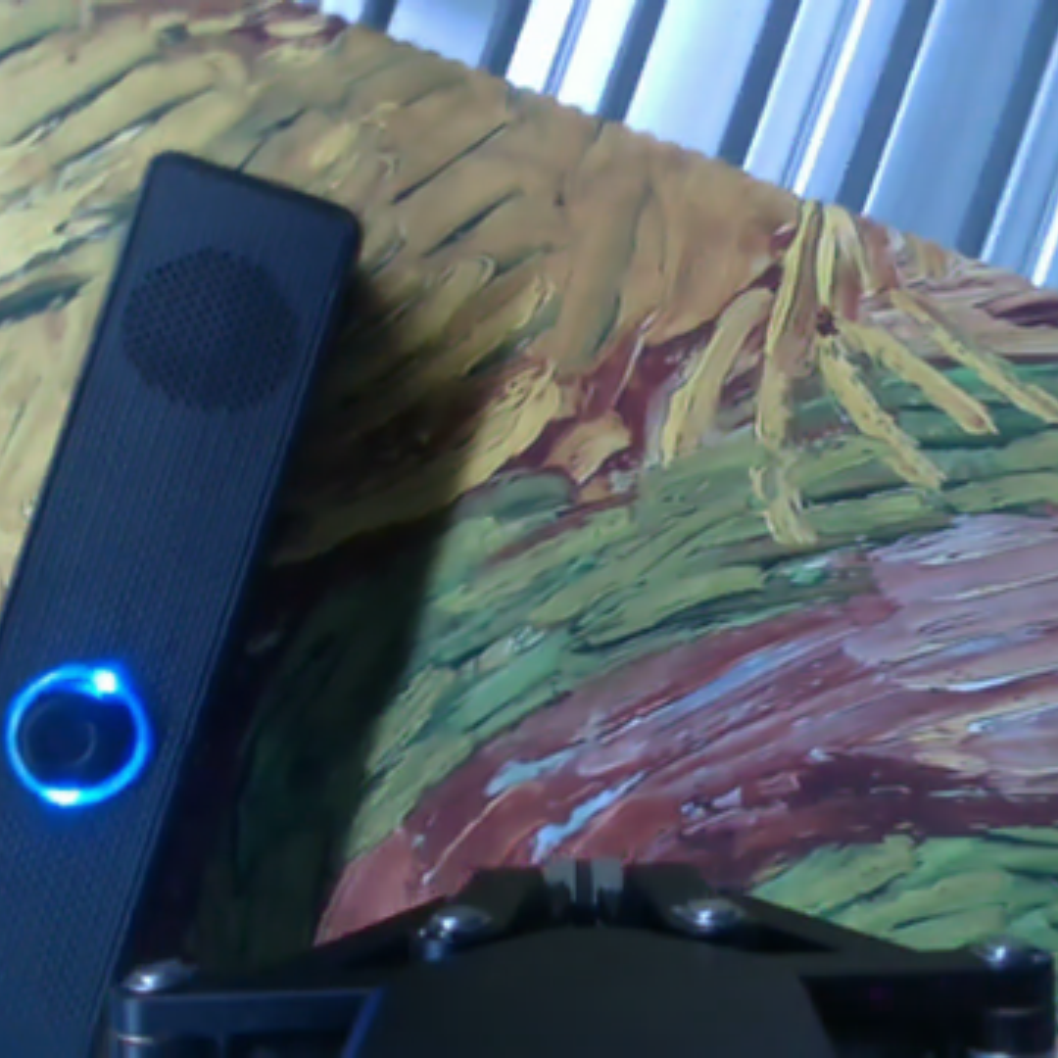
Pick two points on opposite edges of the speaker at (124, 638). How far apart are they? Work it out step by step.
Actual span ~ 6.1 cm
Edge pixels: (5, 599), (228, 673)
Span in the image = sqrt((228 - 5)**2 + (673 - 599)**2) = 235 px
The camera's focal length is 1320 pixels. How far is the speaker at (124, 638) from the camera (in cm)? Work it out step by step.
Distance from the camera = focal length * actual span / span in the image = 1320 * 6.1 / 235 = 34.3 cm
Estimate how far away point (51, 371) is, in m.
0.412
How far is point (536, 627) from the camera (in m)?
0.410
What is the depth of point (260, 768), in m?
0.408
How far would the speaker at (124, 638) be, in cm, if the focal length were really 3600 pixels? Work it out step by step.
Distance from the camera = focal length * actual span / span in the image = 3600 * 6.1 / 235 = 93.4 cm
